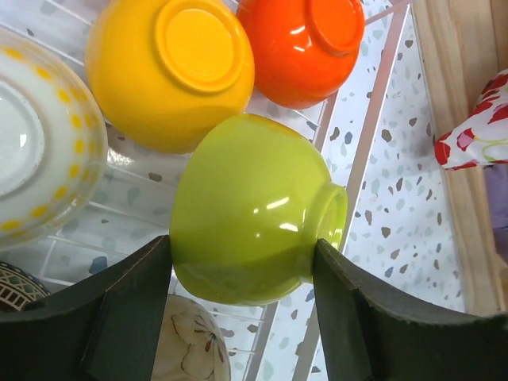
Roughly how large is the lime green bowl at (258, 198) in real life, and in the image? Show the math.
Physical size ≈ 9.0 cm
Edges: (236, 304), (281, 124)
Size in pixels = √((281 - 236)² + (304 - 124)²) = 186 px
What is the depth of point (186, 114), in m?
0.18
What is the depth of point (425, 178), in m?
0.46
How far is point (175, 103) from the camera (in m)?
0.17
